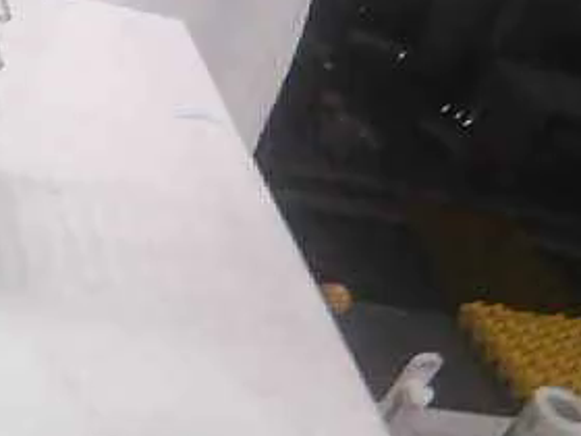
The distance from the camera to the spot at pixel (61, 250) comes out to 48.6 cm.
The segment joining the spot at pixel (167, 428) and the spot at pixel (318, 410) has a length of 7.5 cm.
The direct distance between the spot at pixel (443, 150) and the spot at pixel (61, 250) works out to 187.1 cm.
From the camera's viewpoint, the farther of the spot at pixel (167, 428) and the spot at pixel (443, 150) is the spot at pixel (443, 150).
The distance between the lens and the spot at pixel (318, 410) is 44.8 cm.
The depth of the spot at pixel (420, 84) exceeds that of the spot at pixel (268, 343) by 177.6 cm.
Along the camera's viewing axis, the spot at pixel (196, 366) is 44.4 cm out.
